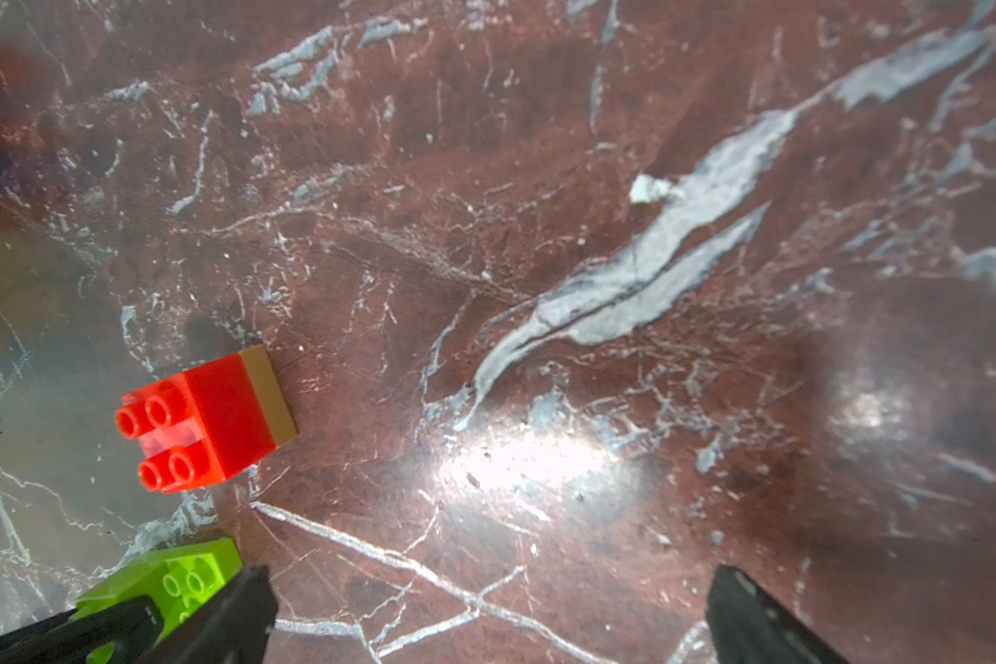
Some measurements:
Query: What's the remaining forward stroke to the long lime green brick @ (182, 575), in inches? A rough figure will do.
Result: 2 inches
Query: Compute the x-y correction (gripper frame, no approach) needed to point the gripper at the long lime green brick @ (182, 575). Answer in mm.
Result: 123 millimetres to the left; 74 millimetres down
